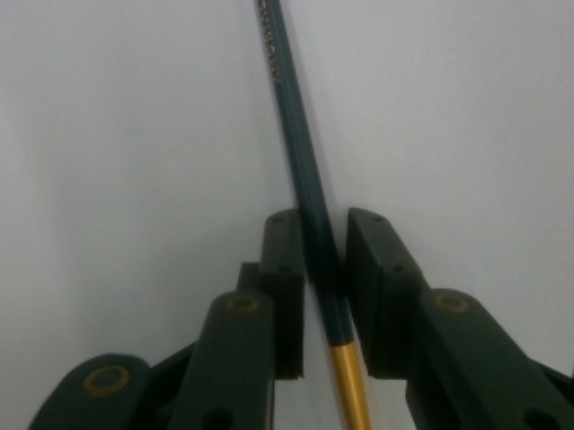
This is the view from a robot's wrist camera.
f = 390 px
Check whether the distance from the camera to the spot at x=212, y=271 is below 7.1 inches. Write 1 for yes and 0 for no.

1

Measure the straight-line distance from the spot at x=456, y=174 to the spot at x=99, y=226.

About 4.1 inches, straight-line.

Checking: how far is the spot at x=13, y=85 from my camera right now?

4.4 inches from the camera.

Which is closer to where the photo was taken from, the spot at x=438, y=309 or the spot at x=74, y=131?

the spot at x=438, y=309

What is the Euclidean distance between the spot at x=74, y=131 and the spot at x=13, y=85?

Just about 0.9 inches.

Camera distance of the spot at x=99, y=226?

About 4.5 inches.

